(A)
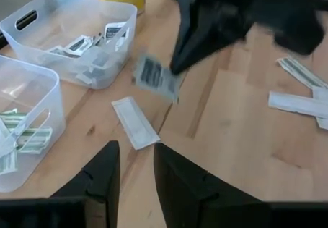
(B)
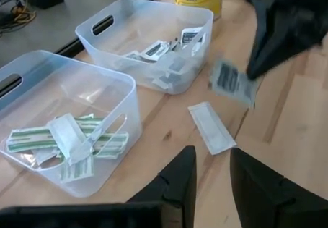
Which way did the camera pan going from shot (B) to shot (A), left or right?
right
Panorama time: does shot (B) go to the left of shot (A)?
yes
